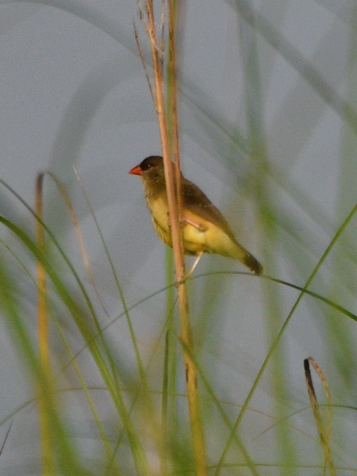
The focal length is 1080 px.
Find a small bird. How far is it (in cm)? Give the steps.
Pixel: (192, 217)
Endpoints: (134, 167), (260, 274)
Apparent span = √((260 - 134)² + (274 - 167)²) = 165 px
Actual span ≈ 9.5 cm
Distance = focal length × actual span / apparent span = 1080 × 9.5 / 165 = 62.2 cm
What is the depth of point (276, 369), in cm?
33.6
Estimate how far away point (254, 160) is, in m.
0.352
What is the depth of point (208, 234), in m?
0.613
